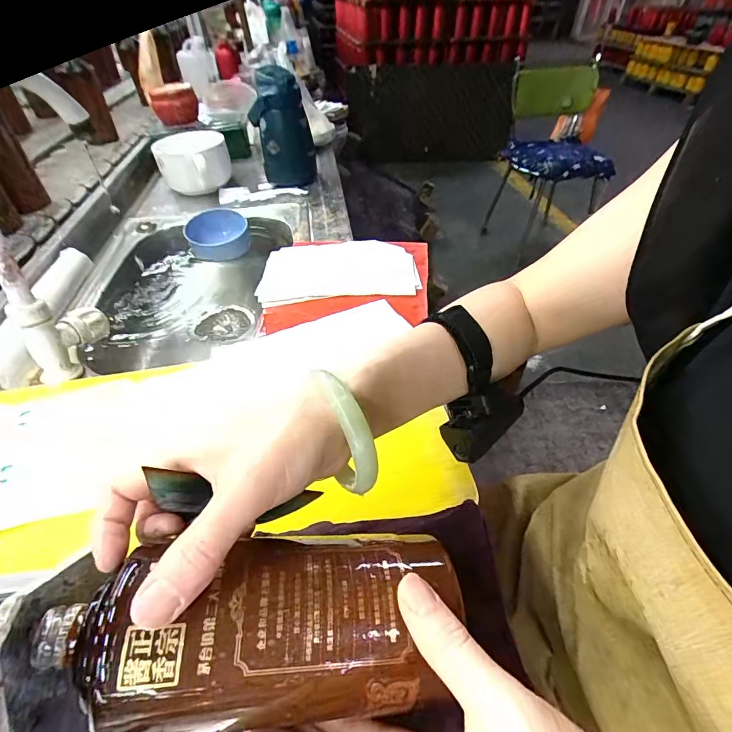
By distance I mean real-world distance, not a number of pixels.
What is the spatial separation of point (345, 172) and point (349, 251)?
1.280 metres

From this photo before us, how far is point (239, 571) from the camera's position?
18.3 cm

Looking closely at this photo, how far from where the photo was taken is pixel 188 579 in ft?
0.525

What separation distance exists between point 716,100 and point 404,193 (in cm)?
251.5

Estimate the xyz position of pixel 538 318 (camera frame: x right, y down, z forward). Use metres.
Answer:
(0.139, -0.038, 0.319)

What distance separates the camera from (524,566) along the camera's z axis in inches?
15.79

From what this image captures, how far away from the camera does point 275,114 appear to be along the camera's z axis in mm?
750

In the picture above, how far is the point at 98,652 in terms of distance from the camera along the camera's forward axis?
0.171 metres

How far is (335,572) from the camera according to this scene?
19.1 centimetres

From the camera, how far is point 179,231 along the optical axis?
74.8cm

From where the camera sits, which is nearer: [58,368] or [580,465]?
[58,368]

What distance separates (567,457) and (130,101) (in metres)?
1.826

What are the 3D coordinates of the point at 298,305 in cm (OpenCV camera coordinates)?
(-8.9, -8.0, 52.7)

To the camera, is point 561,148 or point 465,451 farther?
point 561,148

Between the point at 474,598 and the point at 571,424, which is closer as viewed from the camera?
the point at 474,598

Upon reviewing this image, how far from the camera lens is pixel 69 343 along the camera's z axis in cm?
45.1

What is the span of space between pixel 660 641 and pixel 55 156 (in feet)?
4.508

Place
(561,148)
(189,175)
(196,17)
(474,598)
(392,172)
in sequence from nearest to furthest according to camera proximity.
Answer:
(474,598)
(189,175)
(196,17)
(561,148)
(392,172)

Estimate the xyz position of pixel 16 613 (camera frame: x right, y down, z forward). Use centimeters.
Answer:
(-15.2, 10.8, 17.2)

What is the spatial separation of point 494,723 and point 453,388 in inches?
7.35

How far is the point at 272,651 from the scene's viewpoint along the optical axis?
0.166 m

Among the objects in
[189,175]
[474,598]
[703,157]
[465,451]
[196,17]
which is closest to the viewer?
[703,157]

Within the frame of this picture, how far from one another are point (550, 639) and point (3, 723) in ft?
1.252
